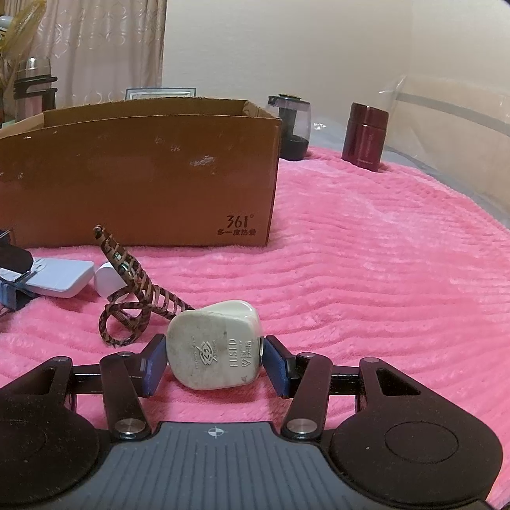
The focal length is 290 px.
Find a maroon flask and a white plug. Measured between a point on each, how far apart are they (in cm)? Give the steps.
Maroon flask: at (365, 135), depth ≈ 63.5 cm
White plug: at (216, 349), depth ≈ 12.8 cm
Gap across the image ≈ 55.1 cm
Depth gap = 63.5 − 12.8 = 50.7 cm
Total distance = √(gap across the image² + depth gap²) = √(55.1² + 50.7²) = 74.9 cm
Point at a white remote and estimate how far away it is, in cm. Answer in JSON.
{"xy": [59, 279], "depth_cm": 19.6}
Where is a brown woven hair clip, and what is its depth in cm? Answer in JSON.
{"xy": [134, 283], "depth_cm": 17.3}
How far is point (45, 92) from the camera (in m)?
0.556
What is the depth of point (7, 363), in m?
0.147
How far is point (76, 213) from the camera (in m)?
0.256
